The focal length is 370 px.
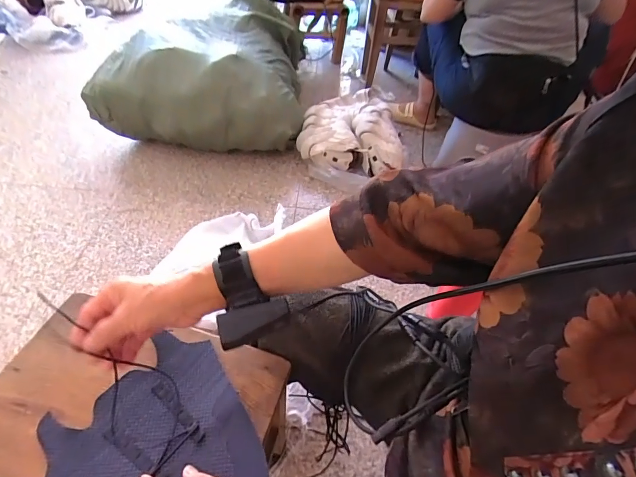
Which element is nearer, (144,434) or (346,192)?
(144,434)

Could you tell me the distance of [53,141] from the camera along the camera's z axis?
4.664ft

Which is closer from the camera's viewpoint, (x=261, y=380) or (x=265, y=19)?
(x=261, y=380)

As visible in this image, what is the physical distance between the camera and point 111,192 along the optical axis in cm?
125.5

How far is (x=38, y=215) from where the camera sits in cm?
114.8

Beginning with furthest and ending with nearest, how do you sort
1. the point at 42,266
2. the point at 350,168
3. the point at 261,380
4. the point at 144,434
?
the point at 350,168 → the point at 42,266 → the point at 261,380 → the point at 144,434

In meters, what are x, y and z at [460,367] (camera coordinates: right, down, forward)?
(0.137, 0.125, 0.358)

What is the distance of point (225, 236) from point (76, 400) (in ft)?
2.18

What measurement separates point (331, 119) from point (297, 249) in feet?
3.68

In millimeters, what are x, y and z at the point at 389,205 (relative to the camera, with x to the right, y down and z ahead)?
(66, -30, 342)

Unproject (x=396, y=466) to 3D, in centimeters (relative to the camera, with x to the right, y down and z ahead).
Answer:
(8.5, 24.6, 40.2)

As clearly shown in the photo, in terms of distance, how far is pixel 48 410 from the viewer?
422 mm

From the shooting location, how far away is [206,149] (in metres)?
1.37

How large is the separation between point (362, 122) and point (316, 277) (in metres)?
1.04

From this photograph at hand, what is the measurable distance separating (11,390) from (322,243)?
40.8 centimetres

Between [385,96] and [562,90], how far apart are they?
2.649 ft

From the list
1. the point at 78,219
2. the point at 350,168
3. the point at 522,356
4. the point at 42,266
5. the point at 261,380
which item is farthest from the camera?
the point at 350,168

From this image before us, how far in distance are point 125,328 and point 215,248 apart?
2.299 ft

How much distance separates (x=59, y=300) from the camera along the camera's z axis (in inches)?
38.05

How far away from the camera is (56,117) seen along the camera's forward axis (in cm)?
156.4

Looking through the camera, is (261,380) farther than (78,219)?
No

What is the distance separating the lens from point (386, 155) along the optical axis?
1.28 meters

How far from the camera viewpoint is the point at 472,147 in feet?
4.28
